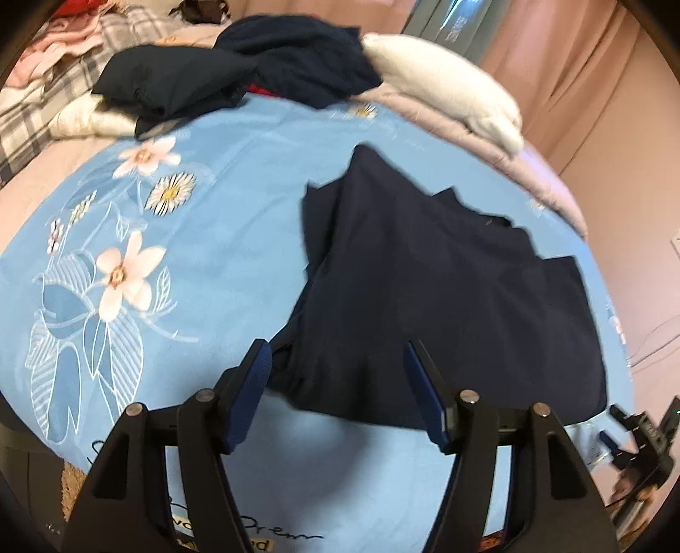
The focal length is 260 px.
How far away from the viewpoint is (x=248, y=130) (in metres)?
0.347

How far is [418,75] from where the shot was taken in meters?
0.516

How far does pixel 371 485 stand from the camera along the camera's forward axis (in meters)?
0.139

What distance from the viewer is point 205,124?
0.327 m

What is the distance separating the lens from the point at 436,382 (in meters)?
0.085

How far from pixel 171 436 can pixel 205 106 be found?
18.15 inches

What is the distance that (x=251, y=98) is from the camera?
1.372ft

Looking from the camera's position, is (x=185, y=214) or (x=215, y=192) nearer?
(x=185, y=214)

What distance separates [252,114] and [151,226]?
12.09 inches

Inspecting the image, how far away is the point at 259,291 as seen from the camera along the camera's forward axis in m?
0.203

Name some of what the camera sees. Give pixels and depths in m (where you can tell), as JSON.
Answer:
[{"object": "white pillow", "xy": [446, 77], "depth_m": 0.502}, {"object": "navy garment", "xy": [446, 298]}, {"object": "bed", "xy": [221, 204], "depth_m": 0.245}, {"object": "pink quilt", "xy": [531, 170], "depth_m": 0.647}]

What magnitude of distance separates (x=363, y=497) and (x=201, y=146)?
0.427m

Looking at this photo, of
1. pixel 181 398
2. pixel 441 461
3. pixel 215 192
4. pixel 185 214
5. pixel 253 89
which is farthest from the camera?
pixel 253 89

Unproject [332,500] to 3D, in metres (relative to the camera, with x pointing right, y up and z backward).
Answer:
(-0.006, -0.146, -0.126)

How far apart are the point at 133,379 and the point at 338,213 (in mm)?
227

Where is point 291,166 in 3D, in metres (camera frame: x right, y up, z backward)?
(-0.064, 0.149, -0.319)

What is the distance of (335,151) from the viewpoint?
378 millimetres

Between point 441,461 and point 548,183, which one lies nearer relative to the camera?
point 441,461
